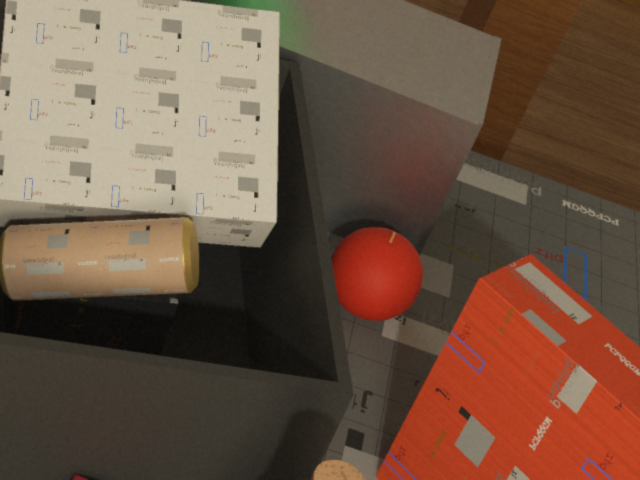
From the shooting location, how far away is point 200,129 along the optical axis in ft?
3.409

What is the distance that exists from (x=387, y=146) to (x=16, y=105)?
0.358 m

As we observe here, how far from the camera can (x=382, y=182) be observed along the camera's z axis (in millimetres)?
1255

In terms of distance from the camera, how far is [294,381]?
88.6 cm

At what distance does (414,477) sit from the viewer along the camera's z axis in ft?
3.453

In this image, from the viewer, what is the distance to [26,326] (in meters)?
1.030

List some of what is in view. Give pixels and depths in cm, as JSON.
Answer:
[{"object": "can", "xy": [99, 259], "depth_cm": 95.6}]

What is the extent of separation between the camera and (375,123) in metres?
1.221

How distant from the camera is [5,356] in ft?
2.754

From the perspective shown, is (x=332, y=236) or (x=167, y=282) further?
(x=332, y=236)

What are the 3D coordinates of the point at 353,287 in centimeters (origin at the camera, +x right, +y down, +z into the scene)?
(2.8, 4.0, 117.7)

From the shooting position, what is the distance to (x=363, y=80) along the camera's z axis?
3.933ft

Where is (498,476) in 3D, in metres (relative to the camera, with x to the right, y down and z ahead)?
(0.127, 0.169, 0.992)

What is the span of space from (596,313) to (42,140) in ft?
1.356

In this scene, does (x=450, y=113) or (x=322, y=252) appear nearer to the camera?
(x=322, y=252)

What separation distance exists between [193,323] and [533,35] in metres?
1.387

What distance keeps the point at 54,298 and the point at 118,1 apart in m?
0.238

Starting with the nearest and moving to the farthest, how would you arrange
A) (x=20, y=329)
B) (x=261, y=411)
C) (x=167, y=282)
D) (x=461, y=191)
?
(x=261, y=411), (x=167, y=282), (x=20, y=329), (x=461, y=191)
